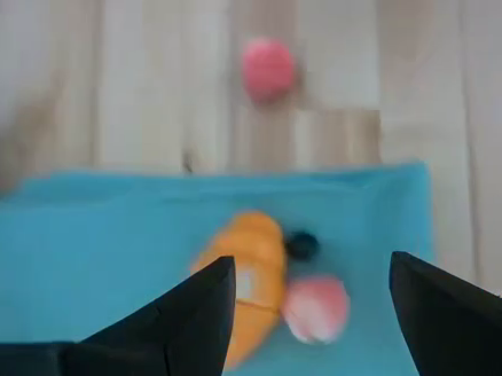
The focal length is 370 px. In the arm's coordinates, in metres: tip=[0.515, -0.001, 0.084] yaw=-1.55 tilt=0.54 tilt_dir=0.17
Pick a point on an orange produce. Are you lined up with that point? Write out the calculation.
Orange produce: pixel (249, 287)
Going straight down, the gripper lands at: (311, 272)
Error right in the picture ≈ -0.025 m
Error up in the picture ≈ -0.005 m
Picture right, in the arm's axes = (cos(yaw), sin(yaw)) = (cos(-1.55), sin(-1.55)) = (0.021, -1.000)
Picture up, in the arm's axes = (-sin(yaw), cos(yaw)) = (1.000, 0.021)
Move = error right × picture right + error up × picture up = -0.025 × (0.021, -1.000) + (-0.005) × (1.000, 0.021) = (-0.006, 0.025) m
Goal = tip + move = (0.515, -0.001) + (-0.006, 0.025) = (0.509, 0.024) m
Length of the move = √((-0.006)² + 0.025²) = 0.026 m
Lined up (within 0.02 m)? 0.026 ≥ 0.02, so no
